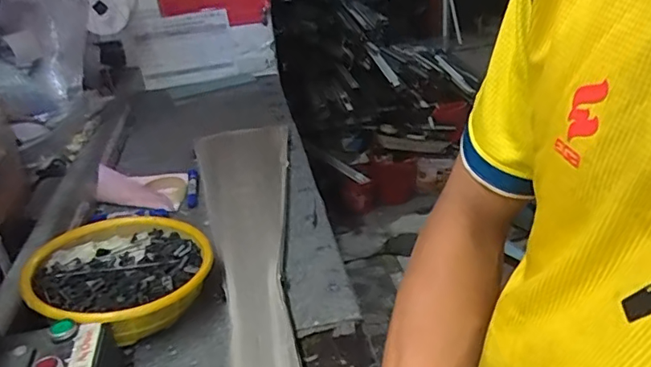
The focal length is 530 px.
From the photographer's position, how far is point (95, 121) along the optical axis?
1156 millimetres

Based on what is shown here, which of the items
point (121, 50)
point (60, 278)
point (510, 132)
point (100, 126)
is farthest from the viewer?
point (121, 50)

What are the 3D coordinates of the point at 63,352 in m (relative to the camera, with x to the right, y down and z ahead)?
(-0.282, 0.182, 0.568)

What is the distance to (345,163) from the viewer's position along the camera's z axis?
2.791 metres

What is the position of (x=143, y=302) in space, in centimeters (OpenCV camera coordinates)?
(-21.9, 14.2, 63.6)

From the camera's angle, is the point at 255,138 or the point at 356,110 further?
the point at 356,110

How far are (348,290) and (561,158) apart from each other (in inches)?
20.82

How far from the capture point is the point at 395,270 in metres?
2.333

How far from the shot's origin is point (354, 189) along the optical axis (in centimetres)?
271.7

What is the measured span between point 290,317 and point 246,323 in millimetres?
63

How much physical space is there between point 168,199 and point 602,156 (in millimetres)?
878

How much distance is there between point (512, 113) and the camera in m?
0.343

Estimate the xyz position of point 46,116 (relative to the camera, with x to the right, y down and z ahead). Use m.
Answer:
(-0.528, -0.127, 1.000)

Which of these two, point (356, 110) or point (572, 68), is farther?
point (356, 110)

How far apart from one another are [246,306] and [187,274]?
8.9cm

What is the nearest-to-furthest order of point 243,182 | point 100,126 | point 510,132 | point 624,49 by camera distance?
point 624,49
point 510,132
point 243,182
point 100,126

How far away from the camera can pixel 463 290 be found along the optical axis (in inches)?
15.22

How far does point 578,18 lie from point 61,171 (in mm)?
1024

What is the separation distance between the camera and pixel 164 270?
0.709m

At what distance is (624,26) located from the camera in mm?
226

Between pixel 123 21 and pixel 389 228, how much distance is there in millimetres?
1631

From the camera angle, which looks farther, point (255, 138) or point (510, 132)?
point (255, 138)

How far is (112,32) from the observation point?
1.419m
